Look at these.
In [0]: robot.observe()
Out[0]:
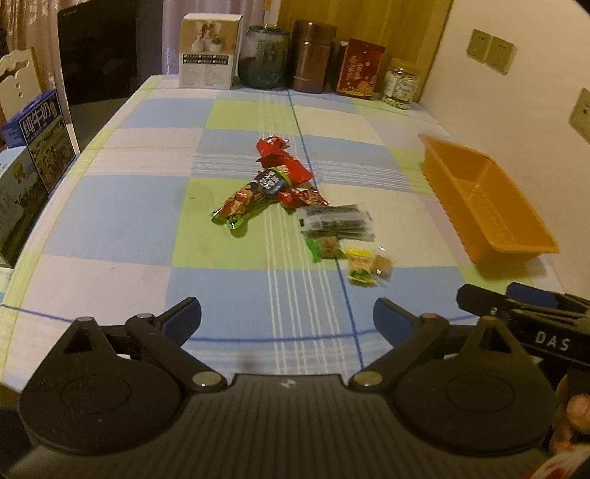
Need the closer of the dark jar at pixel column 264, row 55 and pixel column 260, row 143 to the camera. pixel column 260, row 143
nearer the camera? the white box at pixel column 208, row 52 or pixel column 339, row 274 pixel column 339, row 274
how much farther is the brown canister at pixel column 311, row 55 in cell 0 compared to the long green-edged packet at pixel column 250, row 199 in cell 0 about 0.27 m
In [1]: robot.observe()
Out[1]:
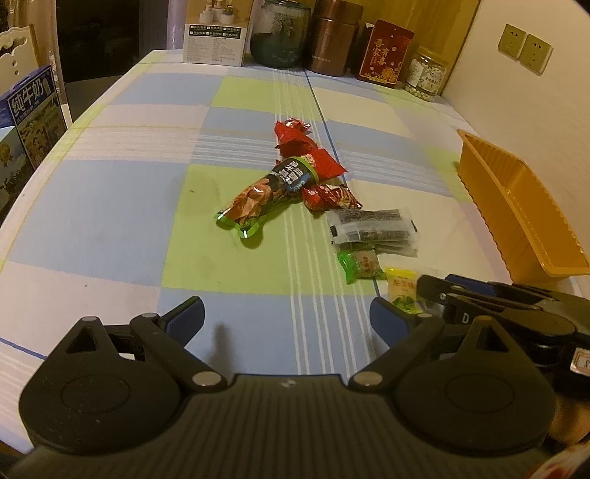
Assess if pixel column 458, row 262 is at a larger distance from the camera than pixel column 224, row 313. yep
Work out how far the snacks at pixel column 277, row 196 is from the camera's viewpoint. about 0.25 m
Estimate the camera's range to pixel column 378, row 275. about 0.23 m
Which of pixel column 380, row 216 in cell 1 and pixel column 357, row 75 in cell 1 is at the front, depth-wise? pixel column 380, row 216 in cell 1
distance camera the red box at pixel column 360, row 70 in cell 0 about 0.62 m
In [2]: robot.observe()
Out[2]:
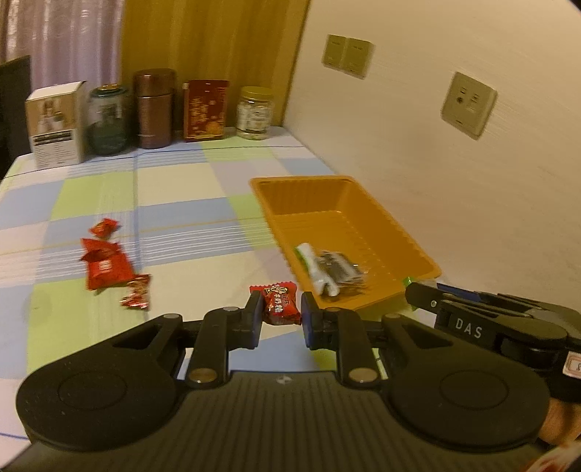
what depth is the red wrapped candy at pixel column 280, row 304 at about 0.14 m
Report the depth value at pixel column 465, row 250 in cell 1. about 0.27 m
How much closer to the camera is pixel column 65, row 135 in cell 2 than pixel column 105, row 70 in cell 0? 0.20 m
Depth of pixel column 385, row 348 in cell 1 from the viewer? about 0.19 m
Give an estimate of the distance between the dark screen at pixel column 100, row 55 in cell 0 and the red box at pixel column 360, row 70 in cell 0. about 0.80 m
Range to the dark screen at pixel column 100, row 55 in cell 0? about 0.58 m
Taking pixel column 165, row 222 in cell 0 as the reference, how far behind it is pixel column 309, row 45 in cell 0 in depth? about 0.27 m
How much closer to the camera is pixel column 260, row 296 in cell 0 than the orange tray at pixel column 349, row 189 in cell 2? 0.26 m
